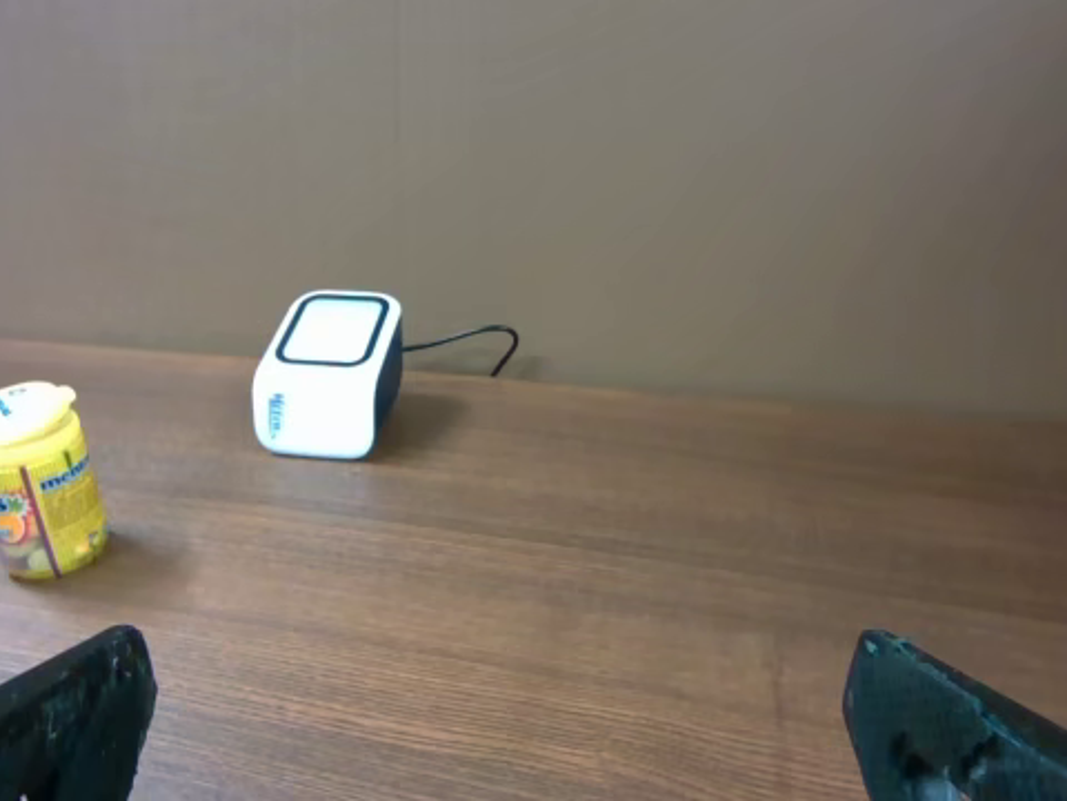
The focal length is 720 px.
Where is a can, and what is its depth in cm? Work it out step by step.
Position in the image: (21, 441)
Endpoints: (6, 387), (54, 577)
Size in the image = √((54 − 6)² + (577 − 387)²) = 196 px
Physical size ≈ 10.7 cm
Depth = focal length × physical size / size in the image = 720 × 10.7 / 196 = 39.3 cm
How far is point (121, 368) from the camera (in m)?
0.672
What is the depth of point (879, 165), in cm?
53.6
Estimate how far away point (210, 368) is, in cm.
67.3
